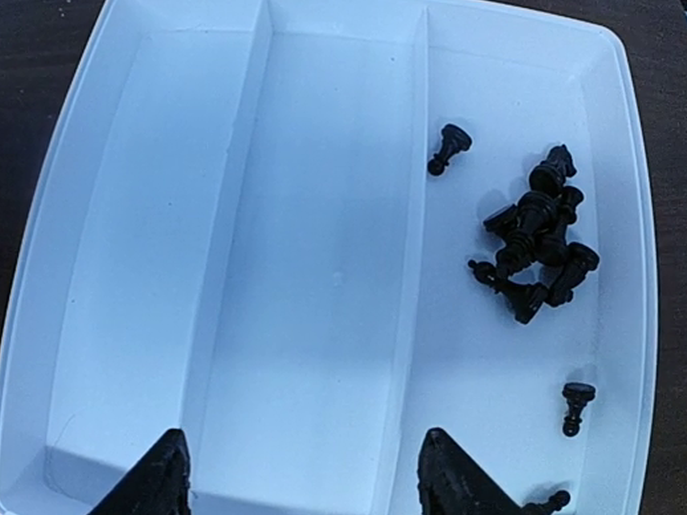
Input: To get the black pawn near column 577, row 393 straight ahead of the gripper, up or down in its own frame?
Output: To aim directly at the black pawn near column 577, row 393, the end effector must shift, in its own frame, down.
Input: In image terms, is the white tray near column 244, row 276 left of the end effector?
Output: yep
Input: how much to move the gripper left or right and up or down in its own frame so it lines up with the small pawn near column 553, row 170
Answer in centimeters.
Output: The sideways and vertical offset from the gripper's axis to the small pawn near column 553, row 170 is 11.8 cm right and 3.0 cm up.
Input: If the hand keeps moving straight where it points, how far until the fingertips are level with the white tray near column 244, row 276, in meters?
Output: It's 0.107 m.
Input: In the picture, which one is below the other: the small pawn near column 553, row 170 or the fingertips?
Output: In the picture, the fingertips are below the small pawn near column 553, row 170.
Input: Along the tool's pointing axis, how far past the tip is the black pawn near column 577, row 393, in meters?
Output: Something like 0.054 m.
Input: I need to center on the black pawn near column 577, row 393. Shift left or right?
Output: Right, as far as I can tell.
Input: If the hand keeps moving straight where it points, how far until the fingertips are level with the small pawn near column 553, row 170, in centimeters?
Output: Something like 11.8 cm.
